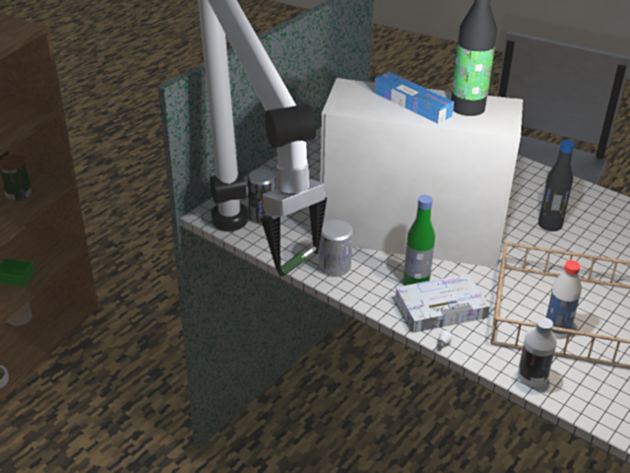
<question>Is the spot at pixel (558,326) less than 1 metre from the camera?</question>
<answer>nope</answer>
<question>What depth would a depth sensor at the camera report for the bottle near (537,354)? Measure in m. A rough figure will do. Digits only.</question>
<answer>1.7</answer>
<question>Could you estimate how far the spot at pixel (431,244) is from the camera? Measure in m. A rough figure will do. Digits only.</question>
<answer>1.9</answer>
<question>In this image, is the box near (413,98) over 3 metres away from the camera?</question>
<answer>nope</answer>
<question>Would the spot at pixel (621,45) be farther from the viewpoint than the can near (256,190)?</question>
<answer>yep</answer>
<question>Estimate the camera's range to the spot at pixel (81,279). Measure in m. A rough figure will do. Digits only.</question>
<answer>3.1</answer>
